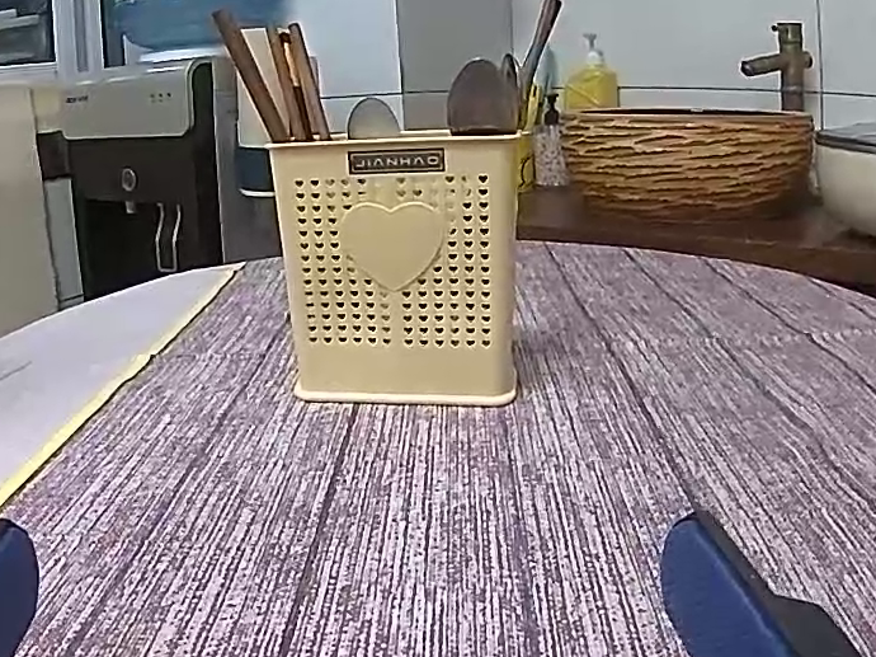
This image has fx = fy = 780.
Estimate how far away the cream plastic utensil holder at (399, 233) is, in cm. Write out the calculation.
Actual size ≈ 13.1 cm
Edges: (284, 264), (513, 270)
Size in the image = √((513 - 284)² + (270 - 264)²) = 229 px
Depth = focal length × actual size / size in the image = 780 × 13.1 / 229 = 44.6 cm
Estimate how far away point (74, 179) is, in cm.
122.3
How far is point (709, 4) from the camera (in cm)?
119.8
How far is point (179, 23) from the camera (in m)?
1.116
